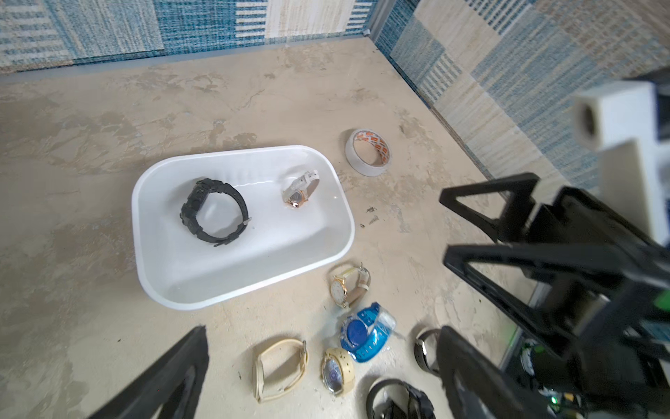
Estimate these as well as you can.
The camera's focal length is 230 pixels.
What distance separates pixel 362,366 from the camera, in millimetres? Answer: 305 mm from the camera.
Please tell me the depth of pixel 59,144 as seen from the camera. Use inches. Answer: Looks like 12 in.
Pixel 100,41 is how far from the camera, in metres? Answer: It's 0.37 m away.
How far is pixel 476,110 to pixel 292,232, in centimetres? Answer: I get 53 cm.
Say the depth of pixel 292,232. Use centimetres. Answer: Its depth is about 34 cm.
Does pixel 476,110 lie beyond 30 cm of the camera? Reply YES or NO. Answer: YES
